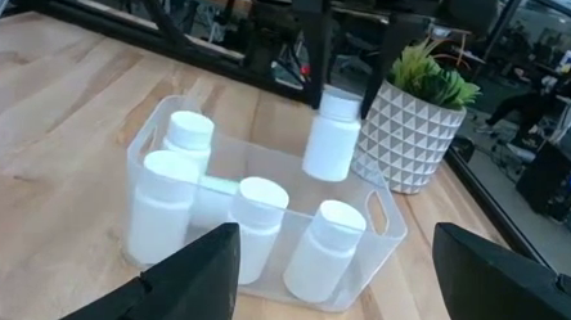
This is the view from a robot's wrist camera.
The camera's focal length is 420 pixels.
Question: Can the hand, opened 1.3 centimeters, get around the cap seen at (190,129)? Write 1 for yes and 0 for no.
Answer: 0

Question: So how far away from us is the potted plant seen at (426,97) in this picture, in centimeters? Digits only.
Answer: 51.3

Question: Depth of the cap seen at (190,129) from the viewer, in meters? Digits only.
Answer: 0.332

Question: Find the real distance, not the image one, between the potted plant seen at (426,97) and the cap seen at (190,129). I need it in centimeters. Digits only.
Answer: 30.6

